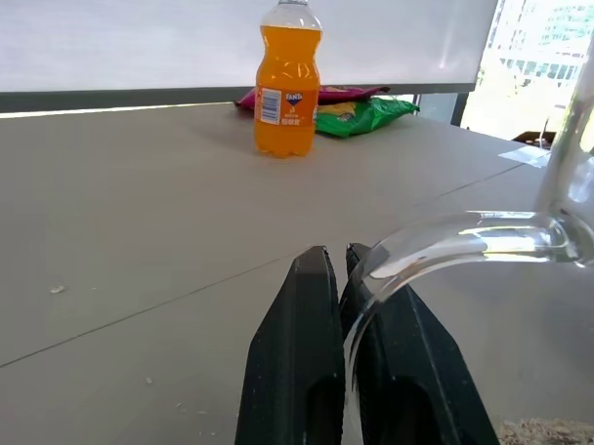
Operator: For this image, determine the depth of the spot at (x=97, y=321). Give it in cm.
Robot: ~16.0 cm.
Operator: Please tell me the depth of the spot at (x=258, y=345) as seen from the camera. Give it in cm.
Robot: ~6.7 cm.
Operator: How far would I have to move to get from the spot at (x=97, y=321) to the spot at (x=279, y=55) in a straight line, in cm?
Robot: ~27.6 cm.
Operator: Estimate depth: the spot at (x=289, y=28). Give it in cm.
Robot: ~34.0 cm.
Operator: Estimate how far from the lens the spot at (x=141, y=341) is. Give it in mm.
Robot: ~153 mm.
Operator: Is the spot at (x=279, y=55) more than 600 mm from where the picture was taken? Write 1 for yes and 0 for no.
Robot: 0
